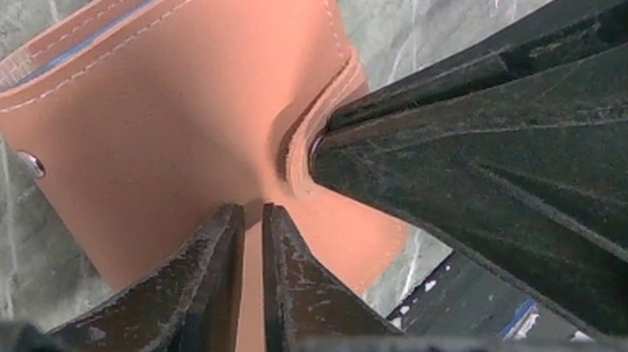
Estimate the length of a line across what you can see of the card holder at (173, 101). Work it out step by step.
Real size ≈ 7.7 cm
Edge pixels: (87, 253), (364, 81)
Apparent size = √((364 - 87)² + (253 - 81)²) = 326 px
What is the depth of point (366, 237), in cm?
17.7
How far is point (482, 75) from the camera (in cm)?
12.6
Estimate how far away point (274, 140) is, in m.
0.146
